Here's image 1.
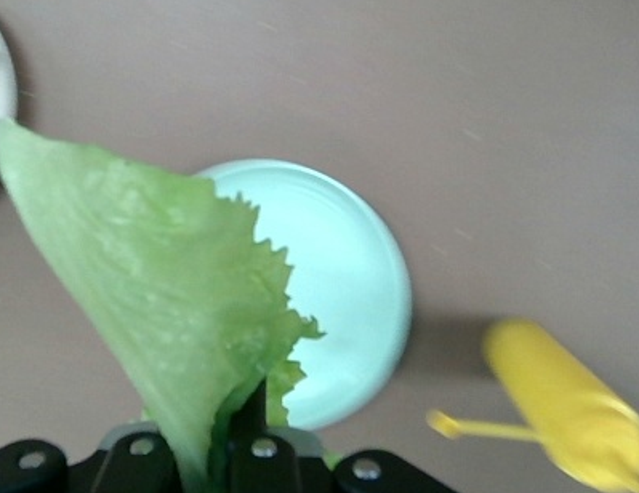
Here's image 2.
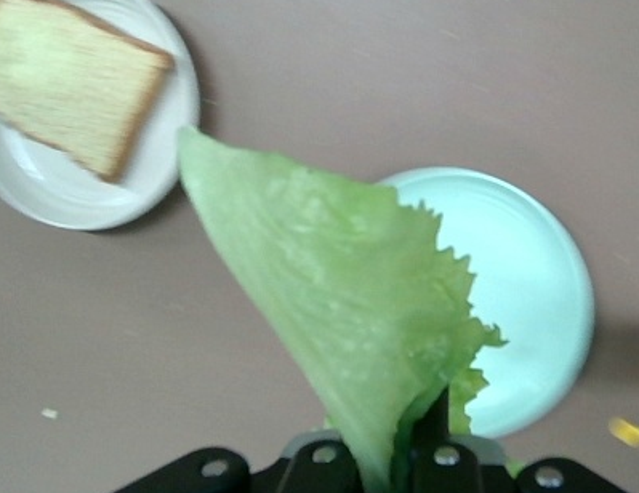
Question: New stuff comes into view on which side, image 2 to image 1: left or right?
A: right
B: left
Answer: A

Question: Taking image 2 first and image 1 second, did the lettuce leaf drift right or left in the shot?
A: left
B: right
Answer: A

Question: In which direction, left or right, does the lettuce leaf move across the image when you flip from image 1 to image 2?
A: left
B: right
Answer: B

